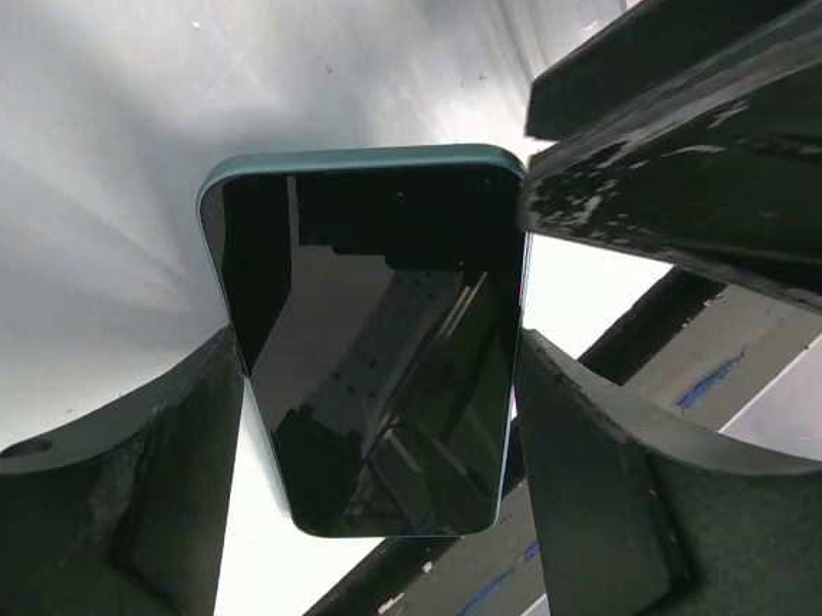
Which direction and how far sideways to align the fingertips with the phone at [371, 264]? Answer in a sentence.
With respect to the gripper tips, the lateral displacement of the phone is 0.2 cm left.
